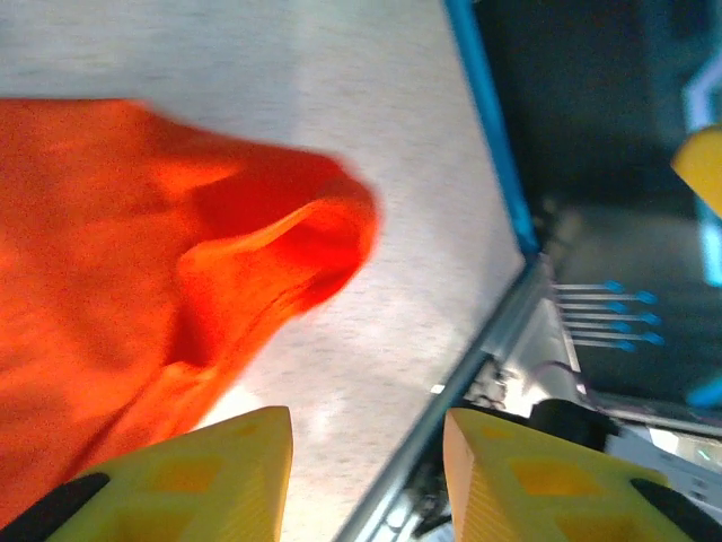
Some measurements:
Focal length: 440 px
the spot at pixel [323, 470] z distance from camera - 34.9 centimetres
closest between the spot at pixel [382, 175] and the spot at pixel [570, 294] - The spot at pixel [382, 175]
camera range to the spot at pixel [33, 158] - 21.7 centimetres
the spot at pixel [414, 191] range from camera - 44.4 centimetres
camera-to-spot at pixel [675, 63] distance - 45.8 centimetres
line length the spot at pixel [511, 99] to the spot at pixel [414, 191] - 24.4 centimetres
direct distance the spot at pixel [382, 175]–the spot at pixel [675, 63] - 34.0 centimetres
camera range to the spot at pixel [511, 99] - 57.7 centimetres
